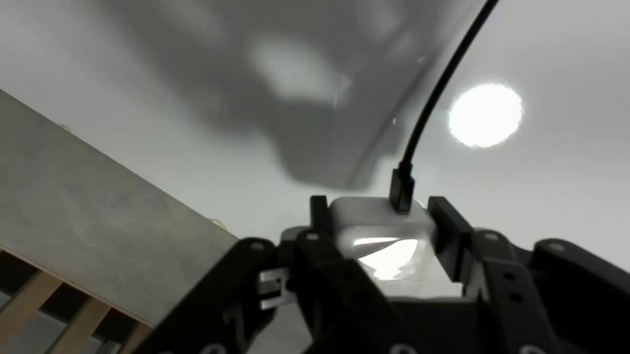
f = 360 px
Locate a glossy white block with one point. x=381, y=223
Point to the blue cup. No blue cup in view
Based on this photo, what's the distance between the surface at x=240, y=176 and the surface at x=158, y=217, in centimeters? 7.4 cm
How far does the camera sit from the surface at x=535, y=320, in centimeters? 7.9 cm
